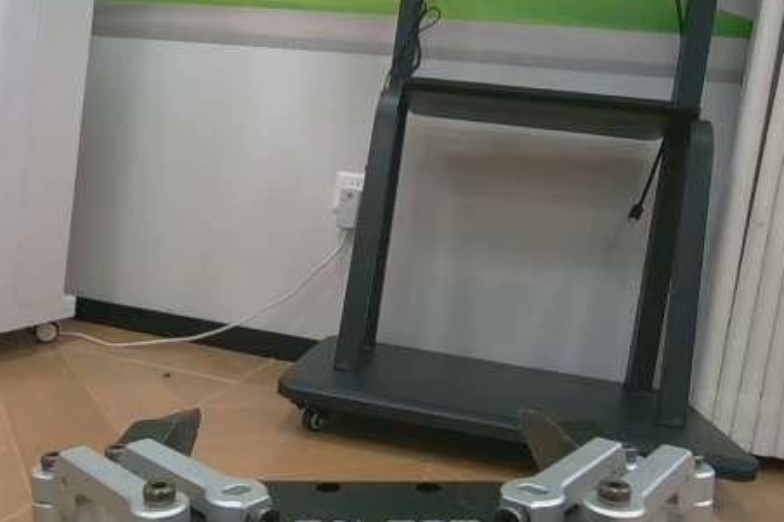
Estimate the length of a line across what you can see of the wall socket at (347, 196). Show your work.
True size ≈ 12.0 cm
Edges: (344, 228), (350, 173)
Apparent size = sqrt((350 - 344)^2 + (228 - 173)^2) = 55 px
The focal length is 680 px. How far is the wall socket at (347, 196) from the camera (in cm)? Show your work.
Distance = focal length * true size / apparent size = 680 * 12.0 / 55 = 148.4 cm
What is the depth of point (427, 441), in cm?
109.3
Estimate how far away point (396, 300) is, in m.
1.46
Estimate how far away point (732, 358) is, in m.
1.17
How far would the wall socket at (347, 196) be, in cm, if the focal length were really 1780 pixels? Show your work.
Distance = focal length * true size / apparent size = 1780 * 12.0 / 55 = 388.4 cm
